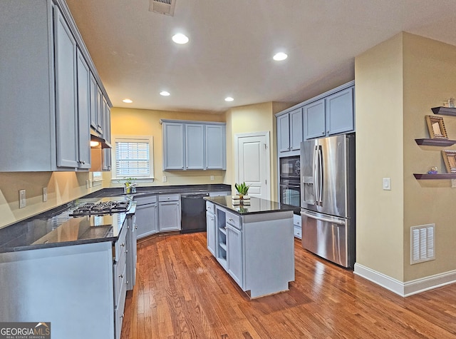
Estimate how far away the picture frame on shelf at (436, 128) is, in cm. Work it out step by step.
Endpoints: (433, 115), (439, 138)
Real size: about 25.9 cm
Size in the image = sqrt((439 - 433)^2 + (138 - 115)^2) = 24 px
Focal length: about 240 px
Depth = focal length * real size / size in the image = 240 * 25.9 / 24 = 259.0 cm
